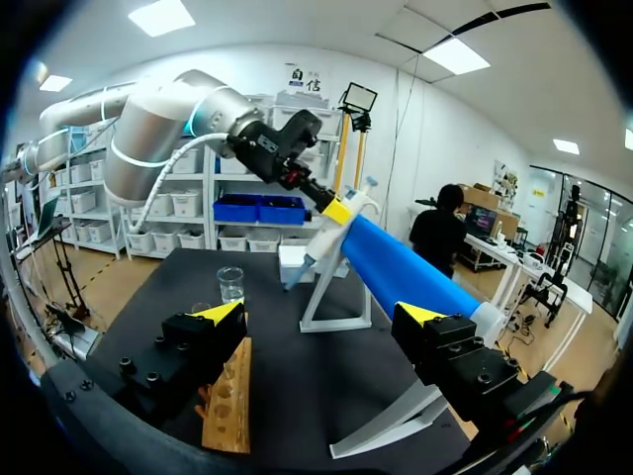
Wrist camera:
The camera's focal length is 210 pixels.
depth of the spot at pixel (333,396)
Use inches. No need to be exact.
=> about 11 in
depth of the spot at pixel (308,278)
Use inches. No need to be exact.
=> about 24 in
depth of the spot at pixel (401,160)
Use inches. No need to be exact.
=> about 98 in
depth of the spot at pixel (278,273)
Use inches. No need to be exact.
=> about 25 in
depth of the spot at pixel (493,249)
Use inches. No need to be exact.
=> about 47 in
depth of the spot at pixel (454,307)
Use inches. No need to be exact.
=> about 5 in
